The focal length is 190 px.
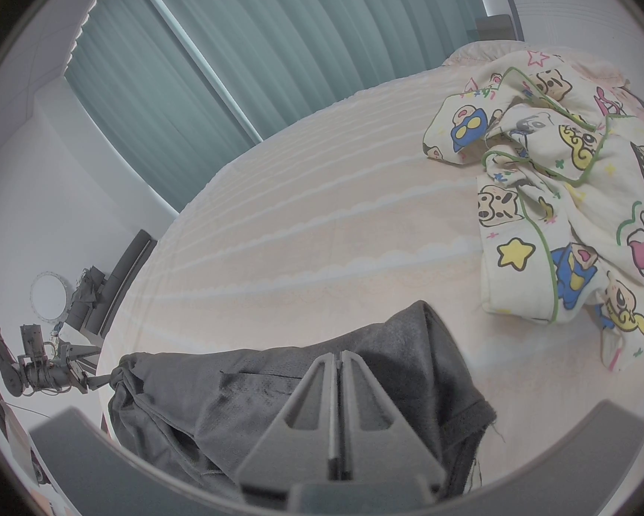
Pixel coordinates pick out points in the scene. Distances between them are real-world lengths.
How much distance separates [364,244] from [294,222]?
4.60 inches

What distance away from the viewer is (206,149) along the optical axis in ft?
4.686

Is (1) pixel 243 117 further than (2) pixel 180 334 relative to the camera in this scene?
Yes

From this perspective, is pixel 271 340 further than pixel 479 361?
Yes

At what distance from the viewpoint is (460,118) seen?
14.0cm

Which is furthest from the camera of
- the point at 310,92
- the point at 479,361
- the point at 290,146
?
the point at 310,92

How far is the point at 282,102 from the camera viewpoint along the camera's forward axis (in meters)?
1.103

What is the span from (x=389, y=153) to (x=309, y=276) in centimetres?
21.2

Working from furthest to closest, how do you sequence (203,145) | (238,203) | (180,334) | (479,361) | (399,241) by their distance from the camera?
1. (203,145)
2. (238,203)
3. (180,334)
4. (399,241)
5. (479,361)

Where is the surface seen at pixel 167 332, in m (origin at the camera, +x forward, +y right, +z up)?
(0.269, -0.268, -0.128)

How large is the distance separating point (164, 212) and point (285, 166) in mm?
2391

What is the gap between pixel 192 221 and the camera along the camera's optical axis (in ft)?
2.103

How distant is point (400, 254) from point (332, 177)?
18.6cm

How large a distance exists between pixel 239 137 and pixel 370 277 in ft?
5.589

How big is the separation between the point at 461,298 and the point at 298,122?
1.086 m

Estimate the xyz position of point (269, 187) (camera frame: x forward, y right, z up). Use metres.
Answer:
(0.399, -0.115, 0.152)

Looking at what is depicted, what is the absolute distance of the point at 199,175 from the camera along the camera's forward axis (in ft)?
5.477

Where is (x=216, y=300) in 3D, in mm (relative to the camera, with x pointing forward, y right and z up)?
(241, -143, -57)

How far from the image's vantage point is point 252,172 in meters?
0.579

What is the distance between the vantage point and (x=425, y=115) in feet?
0.908

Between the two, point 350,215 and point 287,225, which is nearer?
point 350,215

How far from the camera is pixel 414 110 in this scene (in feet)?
1.048

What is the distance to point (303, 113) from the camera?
1158 mm
